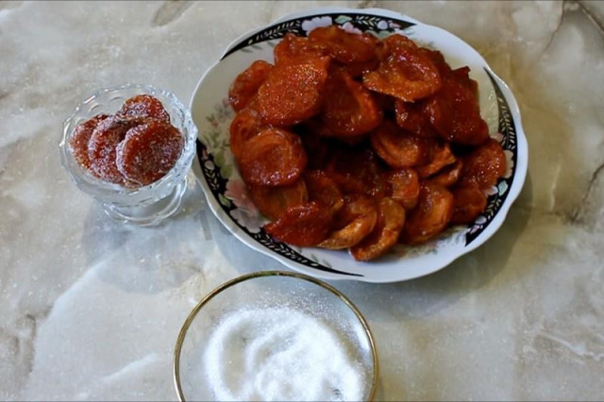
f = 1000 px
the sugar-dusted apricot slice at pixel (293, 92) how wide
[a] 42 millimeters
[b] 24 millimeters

a

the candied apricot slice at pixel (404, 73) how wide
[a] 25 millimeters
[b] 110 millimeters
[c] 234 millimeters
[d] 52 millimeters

d

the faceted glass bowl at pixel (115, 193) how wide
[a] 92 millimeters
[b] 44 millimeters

a

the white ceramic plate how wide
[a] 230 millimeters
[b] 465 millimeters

a

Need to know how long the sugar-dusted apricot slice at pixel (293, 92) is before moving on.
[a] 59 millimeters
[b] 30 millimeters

a

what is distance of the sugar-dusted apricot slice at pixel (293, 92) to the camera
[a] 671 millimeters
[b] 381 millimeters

a

